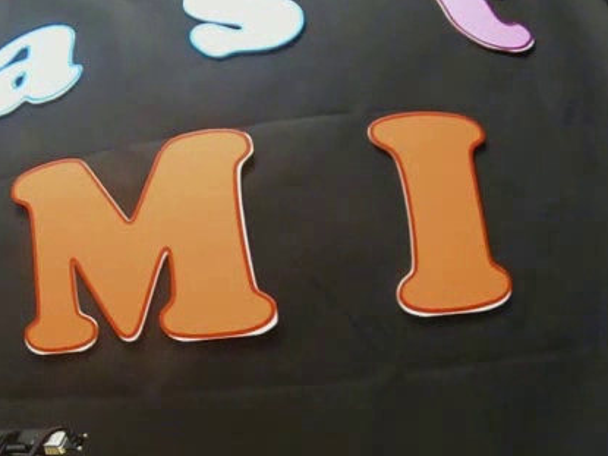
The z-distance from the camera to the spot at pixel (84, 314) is 0.56 m.
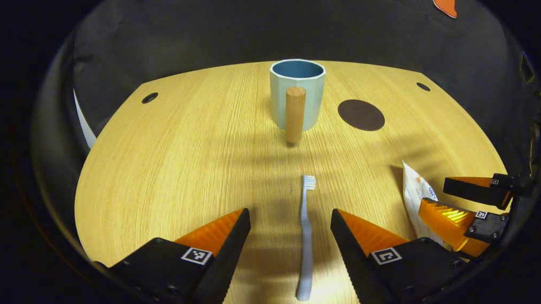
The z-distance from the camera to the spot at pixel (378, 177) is 0.20 m.
